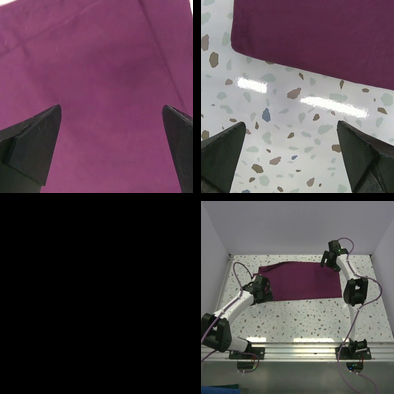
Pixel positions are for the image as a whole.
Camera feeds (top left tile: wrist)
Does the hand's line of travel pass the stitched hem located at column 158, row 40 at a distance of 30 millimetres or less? Nope.
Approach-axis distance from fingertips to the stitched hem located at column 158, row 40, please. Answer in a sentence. Measured along the approach axis, the fingertips are short of the stitched hem located at column 158, row 40 by 82 millimetres.
